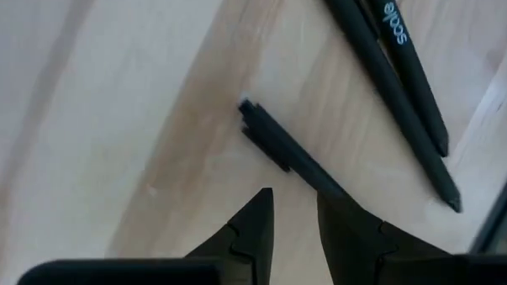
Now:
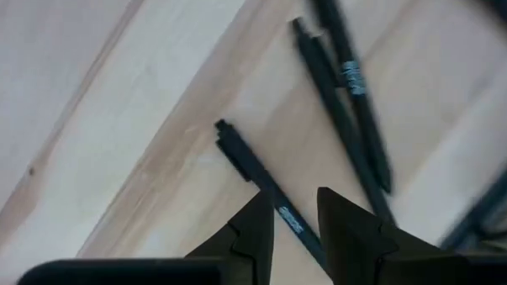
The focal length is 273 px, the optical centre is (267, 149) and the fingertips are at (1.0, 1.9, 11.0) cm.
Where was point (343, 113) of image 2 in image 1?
[384, 74]
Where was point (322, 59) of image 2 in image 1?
[355, 5]
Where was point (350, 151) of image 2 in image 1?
[400, 116]
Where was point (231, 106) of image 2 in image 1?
[253, 81]
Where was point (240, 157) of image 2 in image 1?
[273, 143]
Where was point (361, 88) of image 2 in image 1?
[404, 35]
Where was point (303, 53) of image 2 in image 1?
[328, 2]
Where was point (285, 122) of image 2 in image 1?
[319, 92]
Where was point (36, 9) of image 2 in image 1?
out of view
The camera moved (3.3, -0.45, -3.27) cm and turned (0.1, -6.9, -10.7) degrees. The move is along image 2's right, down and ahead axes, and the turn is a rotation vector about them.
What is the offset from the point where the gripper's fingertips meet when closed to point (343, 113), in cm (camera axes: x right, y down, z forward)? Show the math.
Same point in image 1: (384, 74)
Lens distortion: small
Corrected for the turn = (384, 74) rotated by (-0.1, 6.9, 10.7) degrees = (438, 97)
Disparity in x = 438 - 343 = 95 px
Pixels from centre = 438 - 267 = 171 px
Depth = (focal length * move right - pixels from centre * move ahead) / disparity = (273 * 3.3 - 171 * (-3.27)) / 95 = (900.9 - (-559.17)) / 95 = 1460.07 / 95 = 15.4 cm
Right of the camera = (x - centre x) * depth / focal length = (343 - 267) * 15.4 / 273 = 4.3 cm
Down from the camera = (y - centre y) * depth / focal length = (113 - 149) * 15.4 / 273 = -2.0 cm
From the fingertips = (right, down, depth) - fingertips = (4.3, -2.0, 15.4) - (1.0, 1.9, 11.0) = (3.3, -3.9, 4.4) cm
Would closing now pinch that exact spot? no
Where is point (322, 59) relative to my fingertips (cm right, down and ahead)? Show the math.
Same point in image 1: (355, 5)
Lens distortion: small
Corrected for the turn = (355, 5) rotated by (-0.1, 6.9, 10.7) degrees = (420, 21)
Disparity in x = 420 - 322 = 98 px
Pixels from centre = 420 - 267 = 153 px
Depth = (focal length * move right - pixels from centre * move ahead) / disparity = (273 * 3.3 - 153 * (-3.27)) / 98 = (900.9 - (-500.31)) / 98 = 1401.21 / 98 = 14.3 cm
Right of the camera = (x - centre x) * depth / focal length = (322 - 267) * 14.3 / 273 = 2.9 cm
Down from the camera = (y - centre y) * depth / focal length = (59 - 149) * 14.3 / 273 = -4.7 cm
From the fingertips = (right, down, depth) - fingertips = (2.9, -4.7, 14.3) - (1.0, 1.9, 11.0) = (1.9, -6.6, 3.3) cm
Would closing now pinch that exact spot? no
